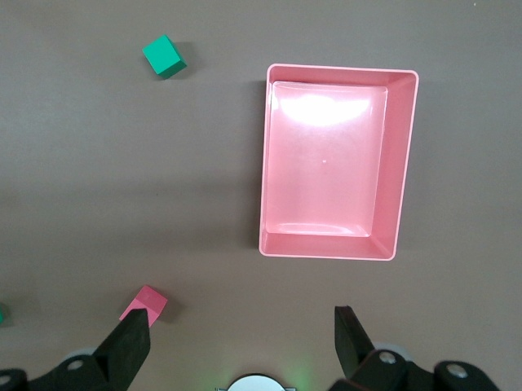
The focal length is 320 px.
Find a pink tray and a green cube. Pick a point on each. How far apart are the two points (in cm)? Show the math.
Pink tray: pixel (338, 122), depth ≈ 60.6 cm
Green cube: pixel (165, 60), depth ≈ 54.1 cm
Gap across the image ≈ 32.5 cm
Depth gap = 60.6 - 54.1 = 6.5 cm
Straight-line distance = sqrt(gap across the image^2 + depth gap^2) = sqrt(32.5^2 + 6.5^2) = 33.1 cm
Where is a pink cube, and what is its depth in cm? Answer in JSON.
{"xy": [149, 300], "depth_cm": 62.5}
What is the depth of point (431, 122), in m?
0.61
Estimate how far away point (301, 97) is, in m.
0.60
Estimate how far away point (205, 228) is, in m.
0.65
